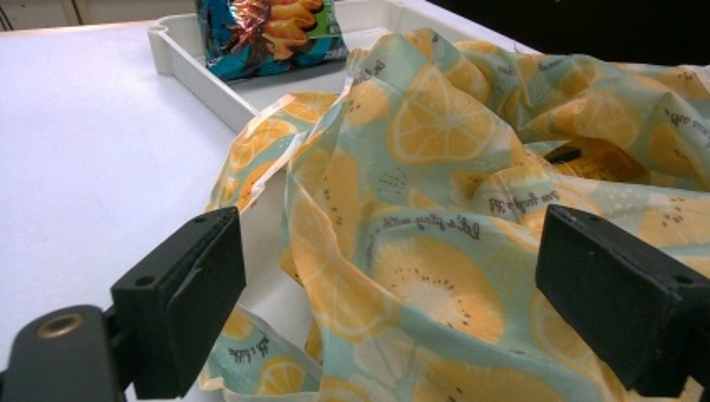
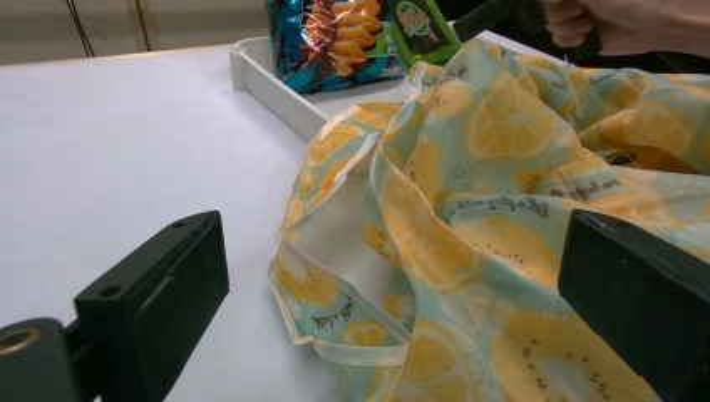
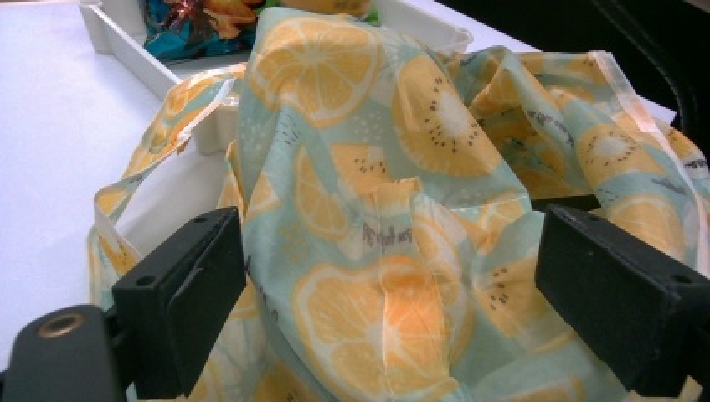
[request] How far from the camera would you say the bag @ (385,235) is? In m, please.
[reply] Close to 0.113 meters.
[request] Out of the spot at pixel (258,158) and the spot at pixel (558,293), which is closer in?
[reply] Looks like the spot at pixel (558,293).
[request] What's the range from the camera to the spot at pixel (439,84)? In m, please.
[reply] The depth is 0.145 meters.
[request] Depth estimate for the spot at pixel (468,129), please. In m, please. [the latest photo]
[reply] That's 0.140 meters.
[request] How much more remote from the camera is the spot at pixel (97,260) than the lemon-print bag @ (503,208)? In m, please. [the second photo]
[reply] Around 0.050 meters, I think.
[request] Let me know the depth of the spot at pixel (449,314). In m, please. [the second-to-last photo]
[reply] It's 0.119 meters away.
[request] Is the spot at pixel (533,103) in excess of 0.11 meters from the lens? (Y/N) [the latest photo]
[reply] Y
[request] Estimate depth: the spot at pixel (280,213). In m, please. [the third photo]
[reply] It's roughly 0.099 meters from the lens.
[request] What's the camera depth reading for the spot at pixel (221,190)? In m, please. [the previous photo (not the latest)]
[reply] 0.246 meters or so.
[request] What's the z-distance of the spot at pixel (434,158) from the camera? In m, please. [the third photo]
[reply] Depth: 0.142 meters.
